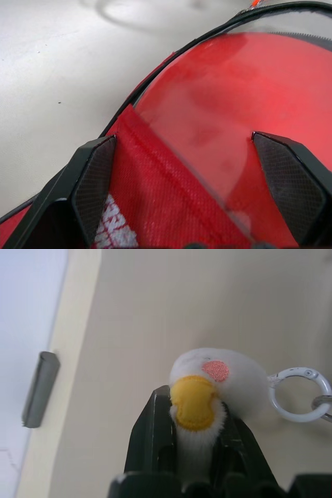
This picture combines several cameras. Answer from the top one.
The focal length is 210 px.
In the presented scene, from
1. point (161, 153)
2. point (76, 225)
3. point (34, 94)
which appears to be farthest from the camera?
point (34, 94)

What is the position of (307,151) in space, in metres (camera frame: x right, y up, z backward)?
(0.052, -0.010, -0.073)

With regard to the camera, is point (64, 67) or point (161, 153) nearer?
point (161, 153)

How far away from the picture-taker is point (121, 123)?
0.360 ft

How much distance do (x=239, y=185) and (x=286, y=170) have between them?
2.3 cm

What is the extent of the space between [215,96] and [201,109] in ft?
0.040

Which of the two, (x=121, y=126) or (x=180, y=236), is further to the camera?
(x=121, y=126)

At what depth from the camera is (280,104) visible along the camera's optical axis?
0.110 meters

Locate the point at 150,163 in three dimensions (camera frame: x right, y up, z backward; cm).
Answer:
(-0.6, -1.8, -9.5)

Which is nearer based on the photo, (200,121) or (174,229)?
(174,229)

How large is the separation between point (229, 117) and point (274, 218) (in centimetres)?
5.2

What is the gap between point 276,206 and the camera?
0.082 meters

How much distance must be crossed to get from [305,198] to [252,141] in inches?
1.54

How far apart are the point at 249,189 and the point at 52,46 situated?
0.172 meters

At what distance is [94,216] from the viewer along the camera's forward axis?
71 millimetres

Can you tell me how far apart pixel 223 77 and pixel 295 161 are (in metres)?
0.068

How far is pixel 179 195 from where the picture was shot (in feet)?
0.280

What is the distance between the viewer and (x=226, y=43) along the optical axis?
135mm

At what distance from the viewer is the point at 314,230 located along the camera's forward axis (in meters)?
0.062

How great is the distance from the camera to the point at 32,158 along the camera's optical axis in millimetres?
115

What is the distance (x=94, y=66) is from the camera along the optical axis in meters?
0.153

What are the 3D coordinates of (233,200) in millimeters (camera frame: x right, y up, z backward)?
(30, -33, -88)

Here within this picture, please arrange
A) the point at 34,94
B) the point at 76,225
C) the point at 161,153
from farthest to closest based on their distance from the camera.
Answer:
the point at 34,94 > the point at 161,153 > the point at 76,225
